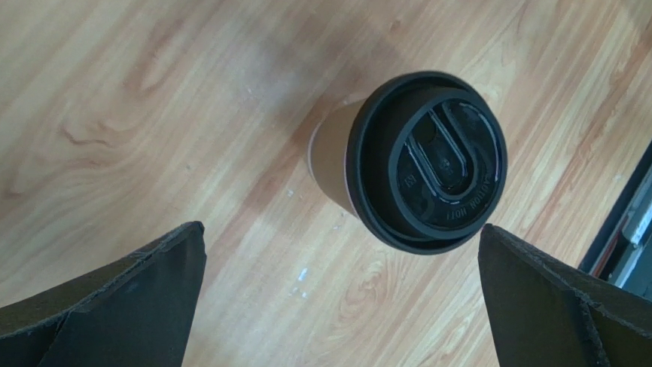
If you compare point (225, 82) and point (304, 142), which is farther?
point (304, 142)

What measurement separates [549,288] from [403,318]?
27.2cm

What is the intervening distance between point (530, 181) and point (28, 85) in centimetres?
34.7

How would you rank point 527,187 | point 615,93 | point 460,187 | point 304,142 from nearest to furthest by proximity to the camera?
point 460,187 → point 304,142 → point 527,187 → point 615,93

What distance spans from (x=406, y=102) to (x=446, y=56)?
14.6 centimetres

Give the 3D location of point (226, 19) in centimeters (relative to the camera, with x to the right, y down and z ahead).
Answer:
(-5.8, -9.6, 28.8)

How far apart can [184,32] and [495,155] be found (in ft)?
0.60

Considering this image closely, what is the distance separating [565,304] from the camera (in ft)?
0.29

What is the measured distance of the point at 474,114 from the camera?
23.0 cm

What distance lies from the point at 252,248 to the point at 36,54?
0.520 ft

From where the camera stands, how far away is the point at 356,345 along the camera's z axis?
0.34 meters

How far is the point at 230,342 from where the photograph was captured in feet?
1.02

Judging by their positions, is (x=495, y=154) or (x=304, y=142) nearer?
(x=495, y=154)

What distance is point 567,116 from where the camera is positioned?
1.292ft

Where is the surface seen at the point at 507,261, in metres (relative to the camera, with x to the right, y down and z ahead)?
(0.046, 0.020, 0.121)

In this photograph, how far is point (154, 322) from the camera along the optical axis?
0.11m

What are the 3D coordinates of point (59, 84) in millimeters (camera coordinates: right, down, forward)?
(-141, -53, 261)

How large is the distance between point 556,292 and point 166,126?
239 mm

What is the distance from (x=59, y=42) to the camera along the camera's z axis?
25.8cm

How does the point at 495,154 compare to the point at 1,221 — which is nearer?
the point at 495,154

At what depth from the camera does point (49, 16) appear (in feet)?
0.84

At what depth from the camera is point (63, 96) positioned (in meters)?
0.26

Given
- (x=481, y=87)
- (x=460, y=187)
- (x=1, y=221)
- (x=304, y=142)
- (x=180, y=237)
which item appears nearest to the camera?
(x=180, y=237)
